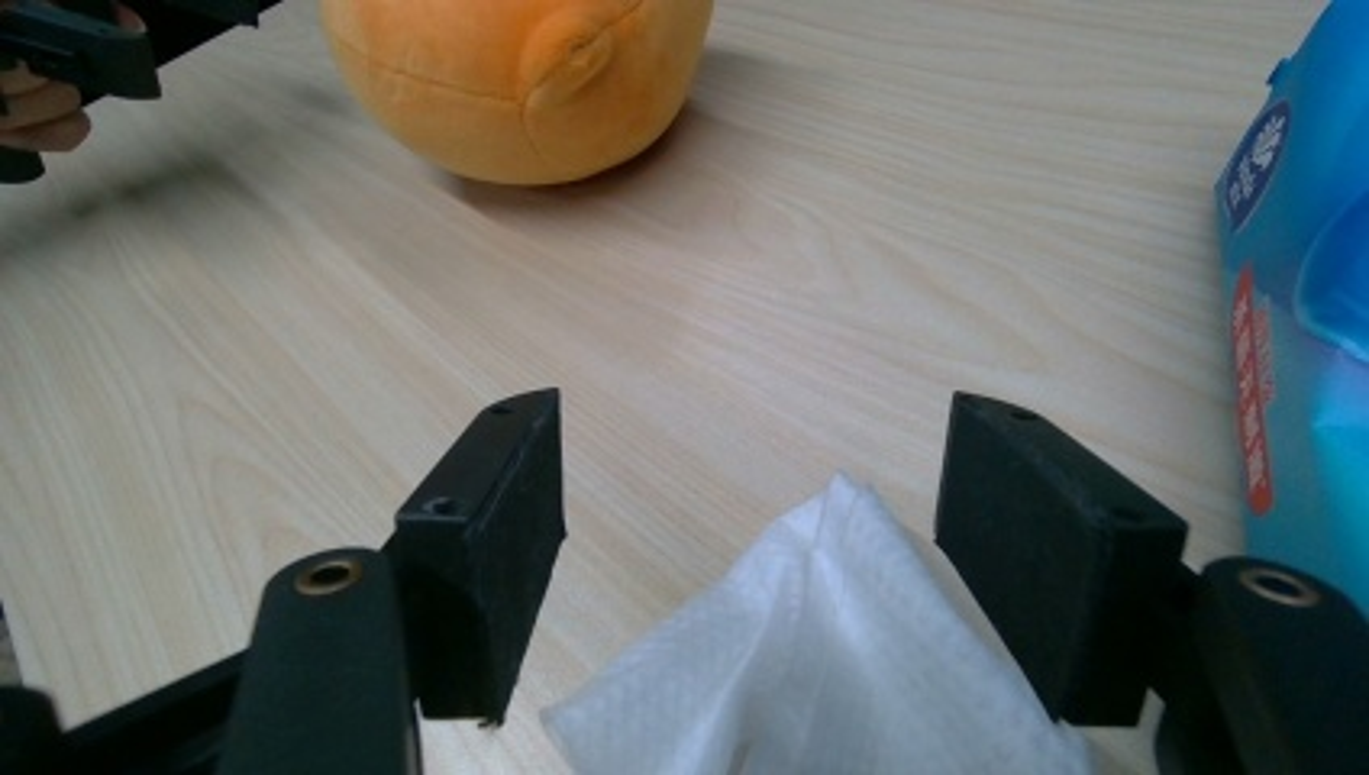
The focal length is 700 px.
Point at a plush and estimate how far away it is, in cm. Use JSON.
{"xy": [531, 88], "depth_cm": 21.5}
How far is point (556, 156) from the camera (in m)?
0.239
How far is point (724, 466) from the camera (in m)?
0.181
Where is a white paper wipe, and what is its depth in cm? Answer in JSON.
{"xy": [815, 670], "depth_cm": 12.7}
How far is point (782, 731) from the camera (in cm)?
12.1
